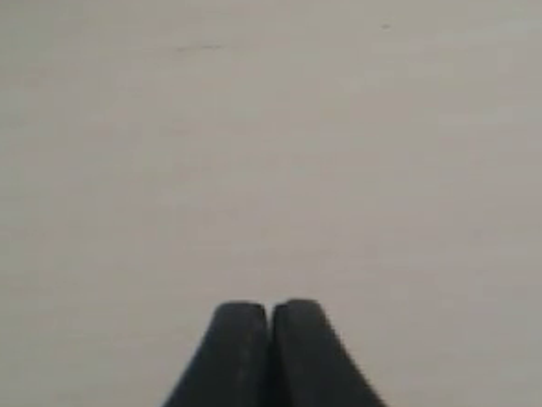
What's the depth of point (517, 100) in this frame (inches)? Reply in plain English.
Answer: It's roughly 18.4 inches from the lens.
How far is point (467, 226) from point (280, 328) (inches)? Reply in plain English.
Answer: Estimated: 12.0 inches.
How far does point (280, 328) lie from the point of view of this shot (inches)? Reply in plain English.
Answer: Maybe 4.3 inches.
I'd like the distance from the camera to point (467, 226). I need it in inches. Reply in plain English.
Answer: Point (467, 226) sits about 15.8 inches away.
